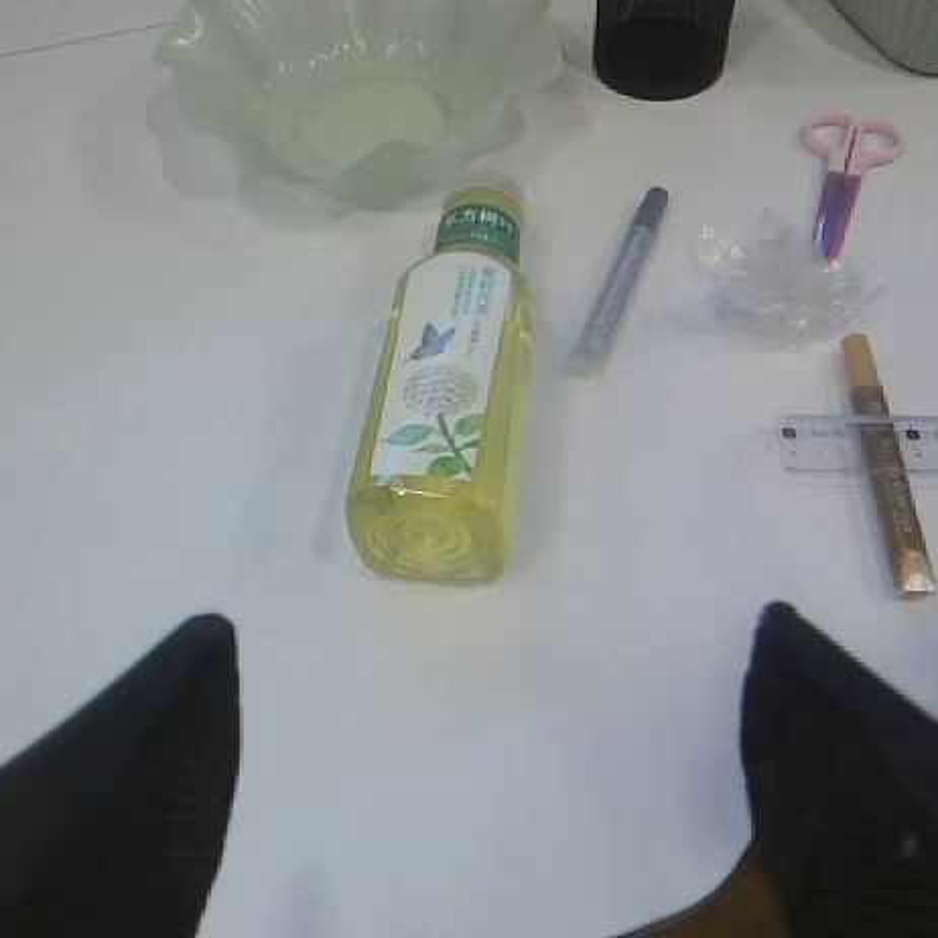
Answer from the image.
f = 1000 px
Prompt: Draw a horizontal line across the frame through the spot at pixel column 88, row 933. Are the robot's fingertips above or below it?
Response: above

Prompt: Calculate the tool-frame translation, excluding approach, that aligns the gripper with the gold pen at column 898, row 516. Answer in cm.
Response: 16.4 centimetres right, 10.5 centimetres down

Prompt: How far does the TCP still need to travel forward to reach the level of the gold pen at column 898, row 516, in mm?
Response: about 254 millimetres

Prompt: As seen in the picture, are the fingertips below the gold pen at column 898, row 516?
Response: yes

